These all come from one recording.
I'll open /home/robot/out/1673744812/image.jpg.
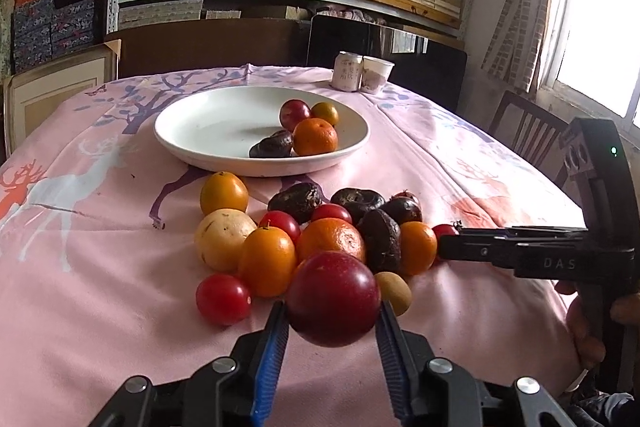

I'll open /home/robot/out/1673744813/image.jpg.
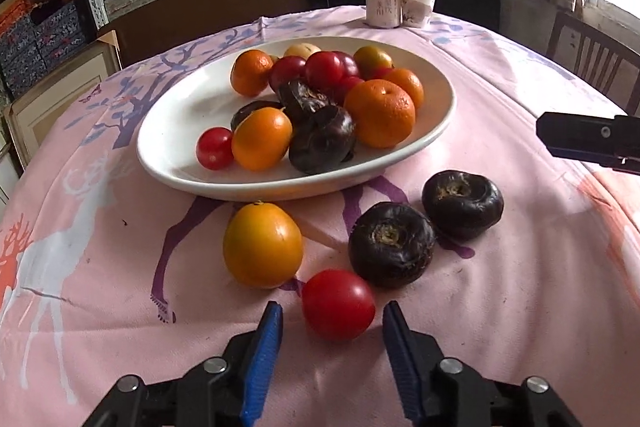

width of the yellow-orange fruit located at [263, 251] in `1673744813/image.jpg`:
4 cm
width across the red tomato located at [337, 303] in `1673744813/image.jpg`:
3 cm
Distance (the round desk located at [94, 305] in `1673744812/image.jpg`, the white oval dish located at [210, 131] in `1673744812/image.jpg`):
26 cm
